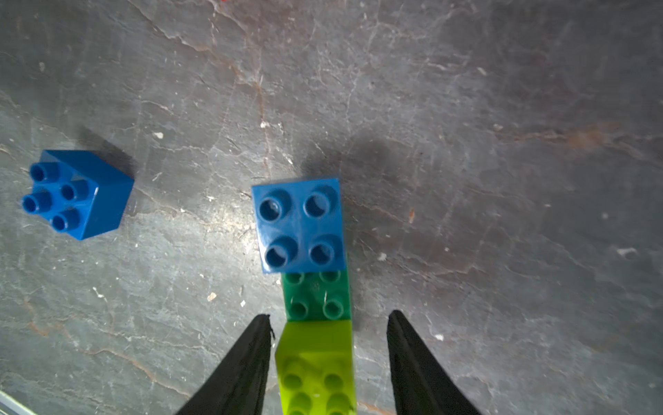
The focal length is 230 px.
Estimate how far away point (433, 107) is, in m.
0.108
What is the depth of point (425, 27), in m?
0.103
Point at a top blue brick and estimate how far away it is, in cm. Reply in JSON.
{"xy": [298, 209], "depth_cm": 8.2}
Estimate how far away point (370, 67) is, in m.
0.108
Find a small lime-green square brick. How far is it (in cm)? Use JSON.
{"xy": [314, 350], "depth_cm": 9.3}
